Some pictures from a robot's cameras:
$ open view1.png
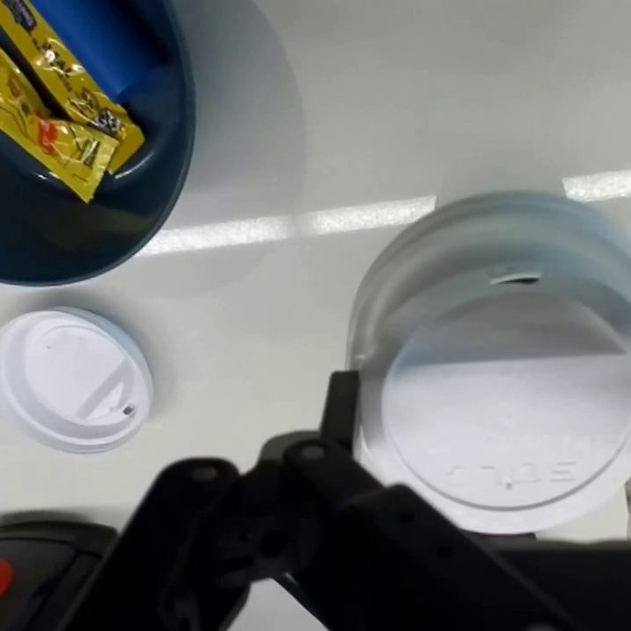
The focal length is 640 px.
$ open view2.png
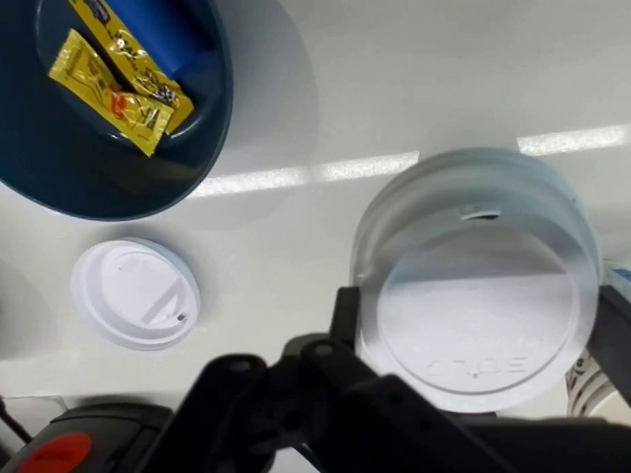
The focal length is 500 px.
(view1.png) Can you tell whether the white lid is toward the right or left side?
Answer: Left.
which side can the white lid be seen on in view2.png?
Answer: Left.
